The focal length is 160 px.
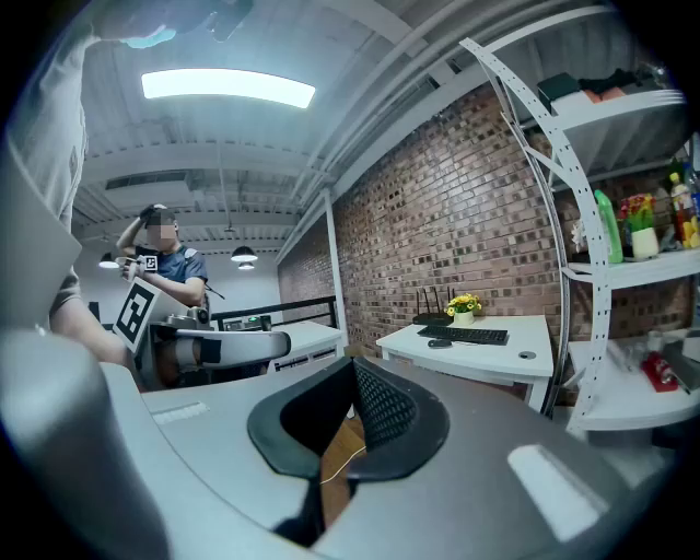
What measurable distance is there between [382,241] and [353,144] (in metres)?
1.182

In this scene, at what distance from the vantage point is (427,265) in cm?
124.3

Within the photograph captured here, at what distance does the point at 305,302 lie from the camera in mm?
2007

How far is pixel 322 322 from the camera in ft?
7.693

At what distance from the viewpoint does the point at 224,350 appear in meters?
0.102

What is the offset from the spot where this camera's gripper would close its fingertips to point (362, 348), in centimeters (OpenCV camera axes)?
(13.4, 89.0, 193.2)

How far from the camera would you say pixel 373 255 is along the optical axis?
1.757m

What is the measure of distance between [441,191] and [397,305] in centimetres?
104.9

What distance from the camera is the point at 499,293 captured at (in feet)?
2.670

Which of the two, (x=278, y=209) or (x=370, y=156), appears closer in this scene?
(x=370, y=156)

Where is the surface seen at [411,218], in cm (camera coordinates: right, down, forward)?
(50.2, -49.3, 131.7)

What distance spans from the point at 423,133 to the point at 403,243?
38.96 inches

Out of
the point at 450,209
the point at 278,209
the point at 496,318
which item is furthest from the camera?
the point at 278,209

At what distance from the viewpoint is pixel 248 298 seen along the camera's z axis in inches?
173.59

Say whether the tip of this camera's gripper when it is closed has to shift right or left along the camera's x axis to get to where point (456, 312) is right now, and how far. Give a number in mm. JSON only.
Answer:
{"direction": "right", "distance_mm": 623}

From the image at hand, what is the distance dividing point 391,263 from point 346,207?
106.1 cm

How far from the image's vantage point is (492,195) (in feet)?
2.556

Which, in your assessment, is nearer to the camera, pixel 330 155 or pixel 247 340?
pixel 247 340

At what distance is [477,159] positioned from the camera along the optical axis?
0.800 metres

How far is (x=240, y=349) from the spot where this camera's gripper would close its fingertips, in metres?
0.081

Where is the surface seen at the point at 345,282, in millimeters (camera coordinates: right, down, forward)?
(-107, 93, 2273)

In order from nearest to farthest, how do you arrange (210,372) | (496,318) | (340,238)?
(210,372), (496,318), (340,238)

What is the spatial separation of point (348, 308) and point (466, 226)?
5.678 feet

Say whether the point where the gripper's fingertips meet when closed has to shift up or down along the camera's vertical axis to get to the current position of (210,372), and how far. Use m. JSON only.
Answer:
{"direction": "down", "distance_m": 0.024}

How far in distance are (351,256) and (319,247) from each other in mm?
962

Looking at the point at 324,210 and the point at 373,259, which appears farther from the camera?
the point at 324,210

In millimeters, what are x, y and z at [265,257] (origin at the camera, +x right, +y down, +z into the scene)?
(-2775, -585, 4841)
